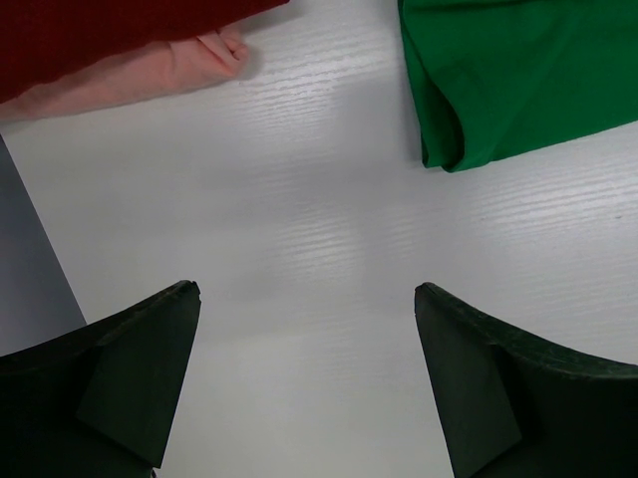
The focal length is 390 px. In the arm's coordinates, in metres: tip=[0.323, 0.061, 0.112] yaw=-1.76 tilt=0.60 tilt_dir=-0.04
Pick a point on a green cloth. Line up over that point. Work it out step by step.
Green cloth: at (514, 77)
Where the gripper would land: (328, 223)
Offset right in the image ≈ 0.092 m
Offset up in the image ≈ 0.081 m
Image right, in the arm's axes = (cos(yaw), sin(yaw)) = (cos(-1.76), sin(-1.76)) = (-0.188, -0.982)
Image up, in the arm's axes = (-sin(yaw), cos(yaw)) = (0.982, -0.188)
Move = offset right × image right + offset up × image up = 0.092 × (-0.188, -0.982) + 0.081 × (0.982, -0.188) = (0.062, -0.106) m
Goal = tip + move = (0.323, 0.061) + (0.062, -0.106) = (0.385, -0.045) m
Distance to move = √(0.062² + (-0.106)²) = 0.123 m
Lined up before the move (within 0.02 m)? 0.123 ≥ 0.02, so no
